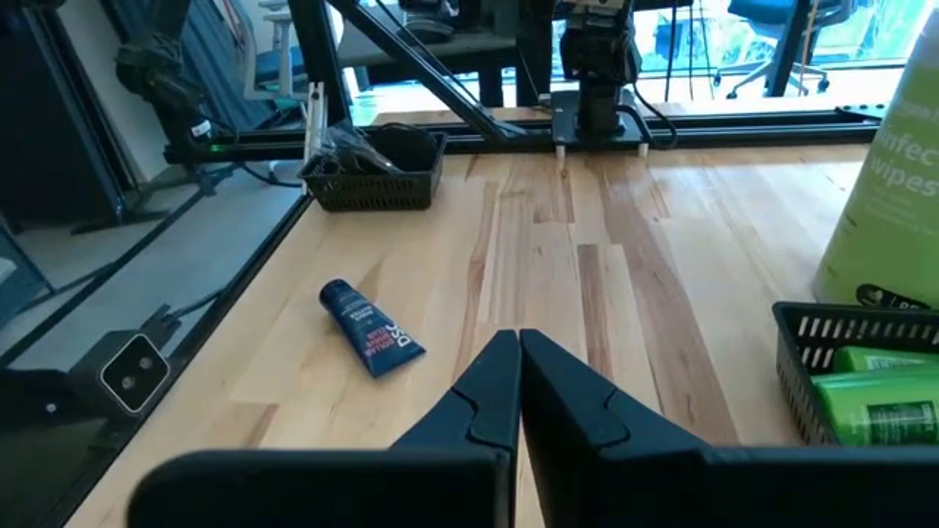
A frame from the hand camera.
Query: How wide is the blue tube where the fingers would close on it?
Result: 3.6 centimeters
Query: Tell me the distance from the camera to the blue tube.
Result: 37.3 centimeters
